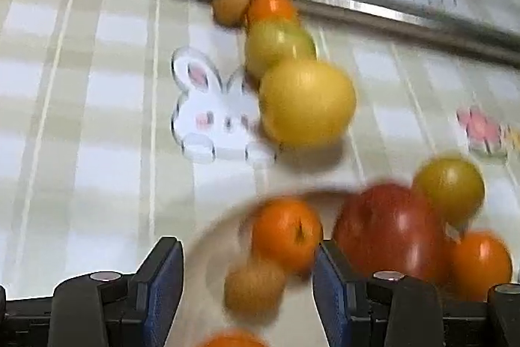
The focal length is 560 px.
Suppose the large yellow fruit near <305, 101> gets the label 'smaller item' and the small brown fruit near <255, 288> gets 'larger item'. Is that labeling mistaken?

yes

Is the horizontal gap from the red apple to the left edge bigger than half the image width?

yes

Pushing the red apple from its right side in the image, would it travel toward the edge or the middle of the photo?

the middle

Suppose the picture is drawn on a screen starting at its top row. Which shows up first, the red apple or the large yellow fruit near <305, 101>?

the large yellow fruit

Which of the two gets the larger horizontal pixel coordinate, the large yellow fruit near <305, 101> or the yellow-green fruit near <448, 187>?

the yellow-green fruit

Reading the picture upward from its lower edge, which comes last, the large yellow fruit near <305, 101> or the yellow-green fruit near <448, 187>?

the large yellow fruit

